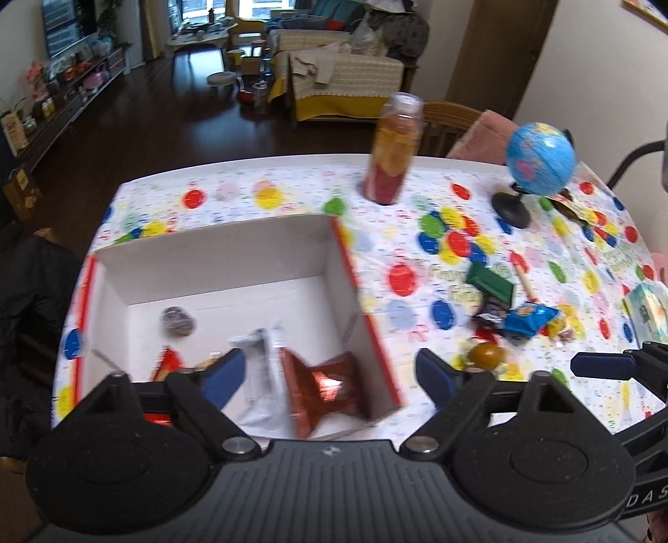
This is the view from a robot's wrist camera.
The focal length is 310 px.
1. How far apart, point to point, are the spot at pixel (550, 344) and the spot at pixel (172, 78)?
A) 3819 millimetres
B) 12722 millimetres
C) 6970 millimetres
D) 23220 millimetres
A) 3819 millimetres
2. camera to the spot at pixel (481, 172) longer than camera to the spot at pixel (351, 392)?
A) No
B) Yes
B) Yes
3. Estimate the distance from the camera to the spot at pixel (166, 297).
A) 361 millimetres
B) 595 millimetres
A) 361 millimetres
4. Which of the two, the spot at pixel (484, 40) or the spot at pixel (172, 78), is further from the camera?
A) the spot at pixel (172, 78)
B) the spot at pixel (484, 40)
A) the spot at pixel (172, 78)
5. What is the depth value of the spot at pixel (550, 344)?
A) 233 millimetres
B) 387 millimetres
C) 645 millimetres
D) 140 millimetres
B) 387 millimetres
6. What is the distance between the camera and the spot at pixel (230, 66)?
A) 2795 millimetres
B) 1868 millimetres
A) 2795 millimetres
